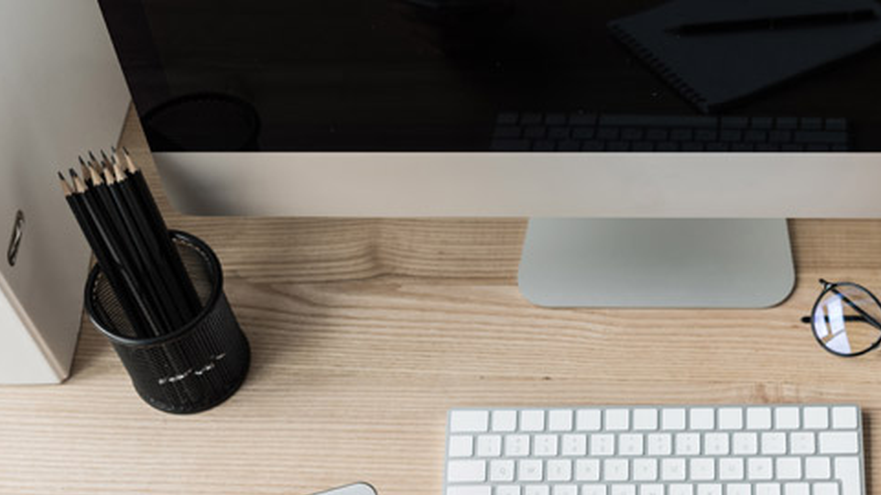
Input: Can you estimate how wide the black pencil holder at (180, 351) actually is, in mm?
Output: Looks like 80mm.
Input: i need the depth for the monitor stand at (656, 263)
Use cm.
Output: Estimated at 127.3cm.
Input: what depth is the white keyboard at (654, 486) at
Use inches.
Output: 46.2in from the camera.
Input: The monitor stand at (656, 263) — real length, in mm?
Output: I'd guess 190mm.
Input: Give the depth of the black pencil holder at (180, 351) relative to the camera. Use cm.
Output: Maybe 117.8cm.
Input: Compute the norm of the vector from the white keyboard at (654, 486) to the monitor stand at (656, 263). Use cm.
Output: They're about 18.0cm apart.
